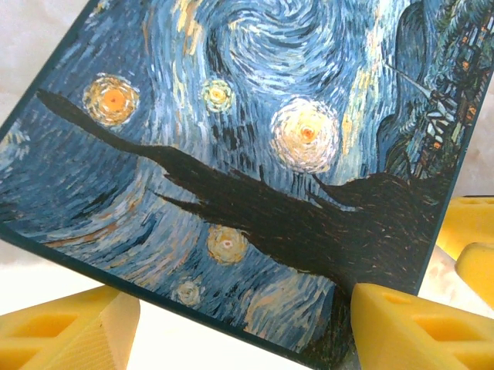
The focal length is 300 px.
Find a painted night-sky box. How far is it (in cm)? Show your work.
Pixel: (234, 161)
Edges: (47, 63), (447, 198)
Size in the image = sqrt((447 - 47)^2 + (198 - 63)^2) = 422 px
Actual size ≈ 12.9 cm
Depth = focal length * actual size / size in the image = 300 * 12.9 / 422 = 9.2 cm
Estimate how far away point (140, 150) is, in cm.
7.9
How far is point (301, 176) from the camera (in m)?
0.09
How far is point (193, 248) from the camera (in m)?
0.08
